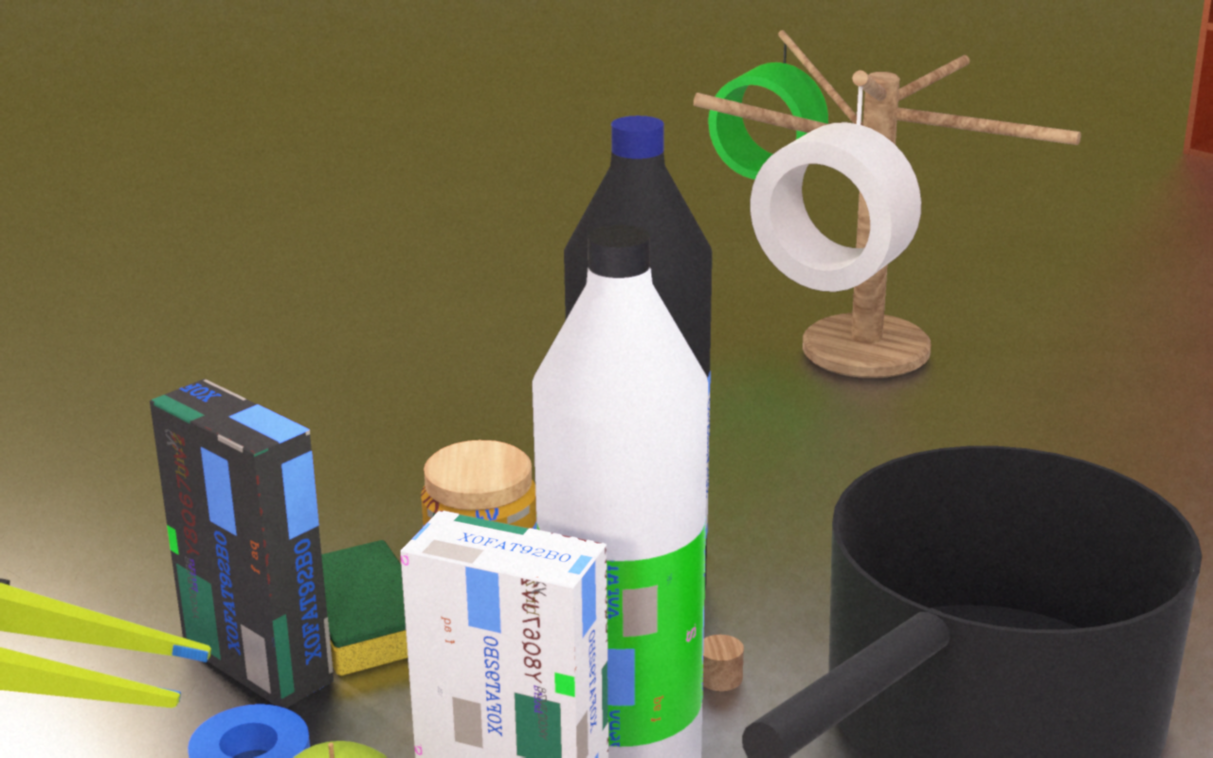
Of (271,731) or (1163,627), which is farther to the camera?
(271,731)

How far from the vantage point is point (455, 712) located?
0.851 m

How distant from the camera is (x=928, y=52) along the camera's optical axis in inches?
89.29

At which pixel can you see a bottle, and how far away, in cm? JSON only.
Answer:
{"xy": [632, 488], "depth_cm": 84.6}

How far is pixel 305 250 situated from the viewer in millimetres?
1662

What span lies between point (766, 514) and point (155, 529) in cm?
42.3

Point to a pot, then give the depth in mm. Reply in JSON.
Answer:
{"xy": [1006, 572], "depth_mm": 1083}

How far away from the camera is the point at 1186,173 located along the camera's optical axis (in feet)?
6.016

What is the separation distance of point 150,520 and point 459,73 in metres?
1.114

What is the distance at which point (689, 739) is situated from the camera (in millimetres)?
936

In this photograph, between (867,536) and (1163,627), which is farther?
(867,536)

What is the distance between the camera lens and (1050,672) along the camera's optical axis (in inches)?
34.84

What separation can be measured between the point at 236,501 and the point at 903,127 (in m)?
1.210

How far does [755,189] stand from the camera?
119.5cm

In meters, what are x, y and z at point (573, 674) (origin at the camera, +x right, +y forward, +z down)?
(-0.015, 0.812, 0.138)

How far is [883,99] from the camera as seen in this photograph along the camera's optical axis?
4.382ft

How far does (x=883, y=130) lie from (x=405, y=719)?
61.7 centimetres

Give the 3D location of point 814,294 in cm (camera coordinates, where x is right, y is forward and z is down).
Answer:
(18.6, 155.5, -7.6)

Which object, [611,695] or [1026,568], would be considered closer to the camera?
[611,695]
